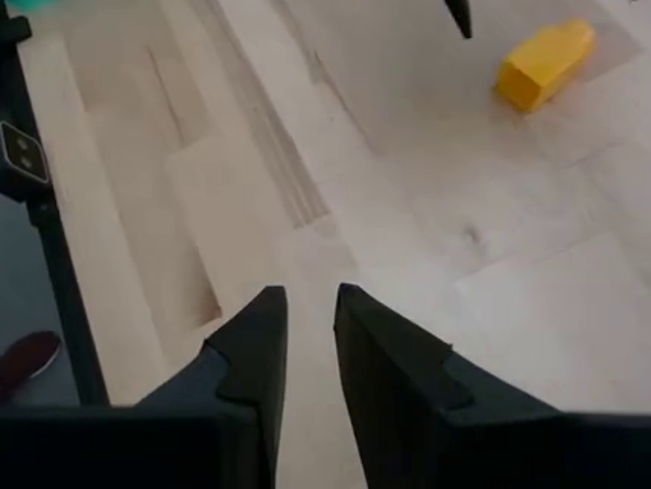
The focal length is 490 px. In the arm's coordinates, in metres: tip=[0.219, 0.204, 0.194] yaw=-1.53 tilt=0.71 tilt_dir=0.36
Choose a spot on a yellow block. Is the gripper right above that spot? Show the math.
Yellow block: at (537, 69)
Spot straight below the gripper: (375, 350)
Gap right in the picture ≈ 0.111 m
Gap up in the picture ≈ 0.165 m
Picture right, in the arm's axes = (cos(yaw), sin(yaw)) = (cos(-1.53), sin(-1.53)) = (0.041, -0.999)
Picture up, in the arm's axes = (-sin(yaw), cos(yaw)) = (0.999, 0.041)
Move = gap right · picture right + gap up · picture up = 0.111 · (0.041, -0.999) + 0.165 · (0.999, 0.041) = (0.169, -0.104) m
Goal = tip + move = (0.219, 0.204) + (0.169, -0.104) = (0.388, 0.100) m
Length of the move = √(0.169² + (-0.104)²) = 0.198 m
Lined up (within 0.02 m)? 0.198 ≥ 0.02, so no
